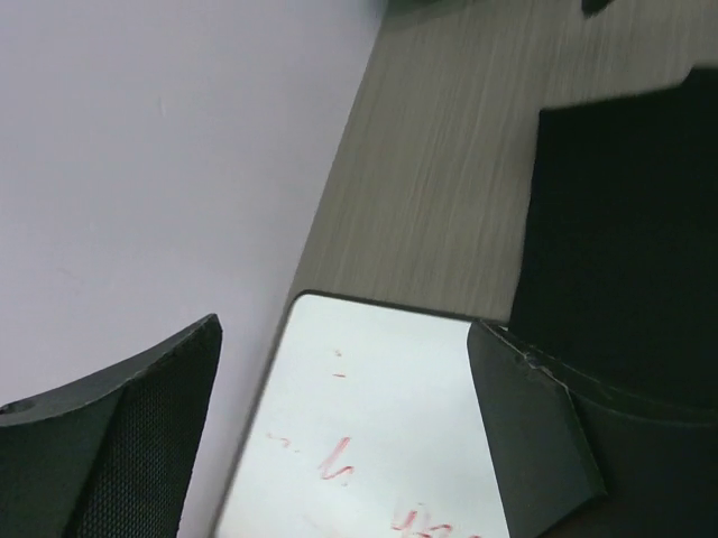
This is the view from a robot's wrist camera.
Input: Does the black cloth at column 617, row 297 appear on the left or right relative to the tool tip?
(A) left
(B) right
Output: (B) right
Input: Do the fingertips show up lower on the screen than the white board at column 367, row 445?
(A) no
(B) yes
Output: (A) no
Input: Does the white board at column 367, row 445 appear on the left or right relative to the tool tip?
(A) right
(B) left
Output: (A) right
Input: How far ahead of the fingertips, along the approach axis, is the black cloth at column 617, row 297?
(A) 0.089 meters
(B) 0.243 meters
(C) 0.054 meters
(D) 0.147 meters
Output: (A) 0.089 meters
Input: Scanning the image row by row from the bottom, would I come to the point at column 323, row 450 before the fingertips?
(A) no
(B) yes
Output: (B) yes
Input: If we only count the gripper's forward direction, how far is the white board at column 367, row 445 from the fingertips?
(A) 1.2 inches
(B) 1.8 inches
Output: (B) 1.8 inches
